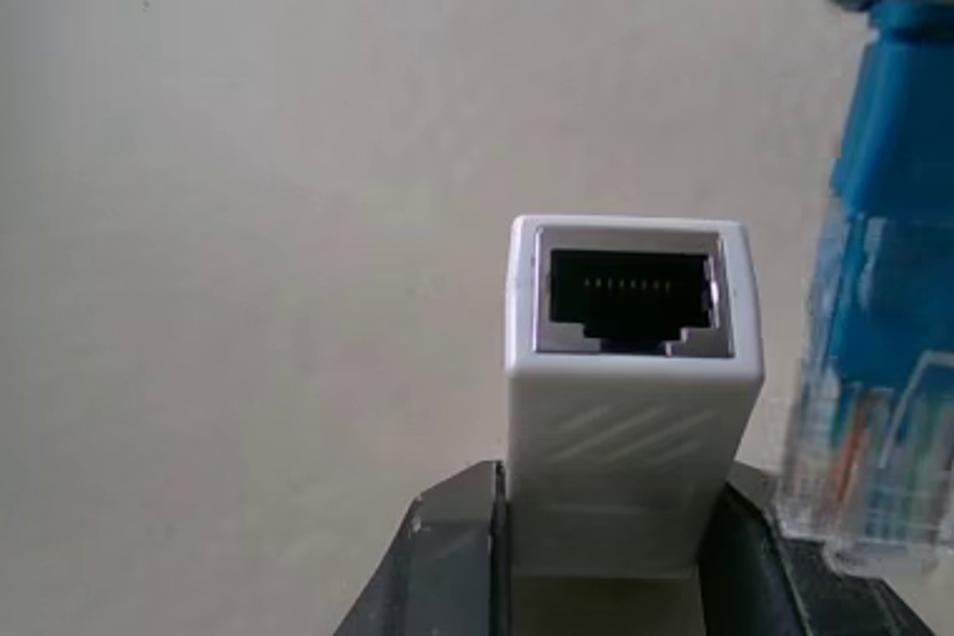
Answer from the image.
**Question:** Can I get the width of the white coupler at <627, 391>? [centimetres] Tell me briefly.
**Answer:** The real width of the white coupler at <627, 391> is roughly 1.9 centimeters.

